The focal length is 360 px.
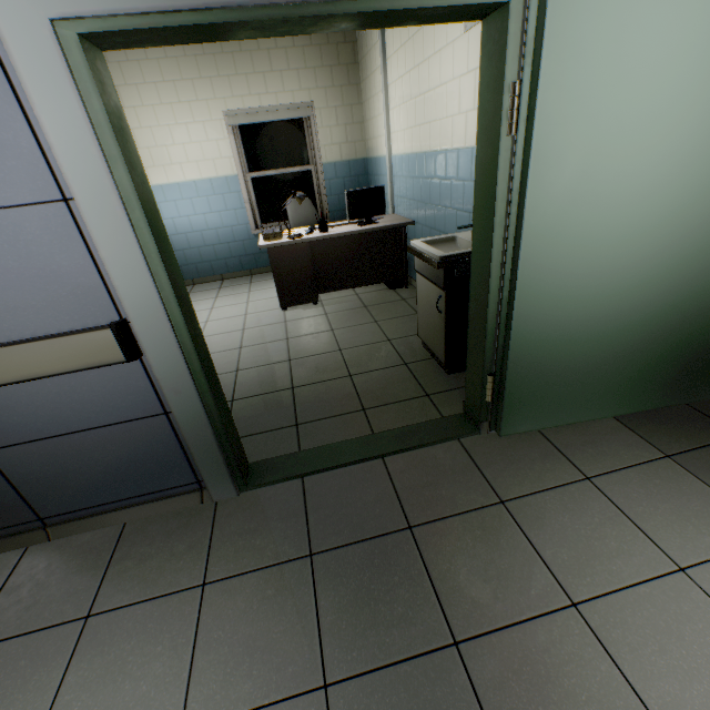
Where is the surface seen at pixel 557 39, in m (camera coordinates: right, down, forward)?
(0.73, -1.14, 1.29)

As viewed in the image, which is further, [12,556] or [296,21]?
[12,556]

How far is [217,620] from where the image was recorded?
1500 mm

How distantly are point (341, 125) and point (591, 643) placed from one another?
21.3ft

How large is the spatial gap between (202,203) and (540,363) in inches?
225

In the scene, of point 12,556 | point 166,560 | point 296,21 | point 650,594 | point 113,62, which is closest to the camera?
point 296,21

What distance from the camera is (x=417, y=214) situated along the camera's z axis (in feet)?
14.0

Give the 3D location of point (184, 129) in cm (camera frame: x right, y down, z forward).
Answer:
(-252, -334, 525)

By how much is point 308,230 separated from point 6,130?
3614 millimetres

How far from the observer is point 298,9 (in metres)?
1.18

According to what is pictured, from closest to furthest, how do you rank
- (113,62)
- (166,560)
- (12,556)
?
(166,560), (12,556), (113,62)

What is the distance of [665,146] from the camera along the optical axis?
1.51m

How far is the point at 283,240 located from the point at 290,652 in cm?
385

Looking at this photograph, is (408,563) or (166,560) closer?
(408,563)

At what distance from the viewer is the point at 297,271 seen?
439 centimetres

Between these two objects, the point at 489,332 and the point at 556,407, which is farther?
the point at 556,407

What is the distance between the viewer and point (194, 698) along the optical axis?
129 centimetres

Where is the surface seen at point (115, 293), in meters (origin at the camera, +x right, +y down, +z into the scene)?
(-0.99, -0.25, 1.46)

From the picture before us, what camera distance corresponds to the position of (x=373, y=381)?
116 inches

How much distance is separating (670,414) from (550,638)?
1.71 m

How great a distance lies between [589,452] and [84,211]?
2.69 meters

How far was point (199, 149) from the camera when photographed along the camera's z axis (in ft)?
17.7

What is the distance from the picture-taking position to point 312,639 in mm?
1402
